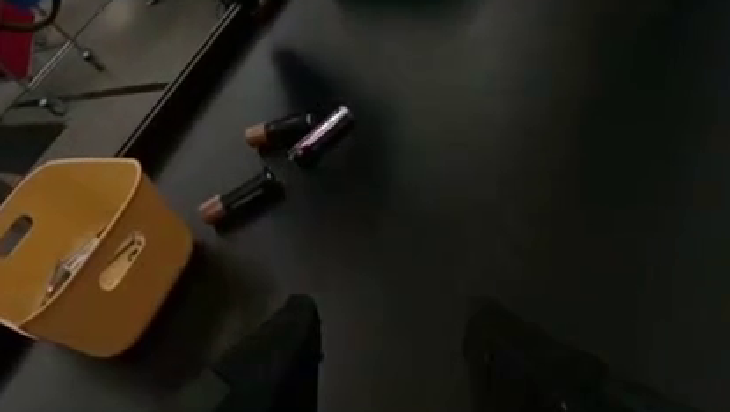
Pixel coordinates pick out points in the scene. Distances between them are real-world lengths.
The spot at pixel (95, 187) and the spot at pixel (605, 310) sit about 12 inches from each other.
Of the spot at pixel (430, 187) and the spot at pixel (697, 286), the shallower in depth is the spot at pixel (697, 286).
A straight line from the spot at pixel (635, 88) to the spot at pixel (430, 187) would be 4 inches long.
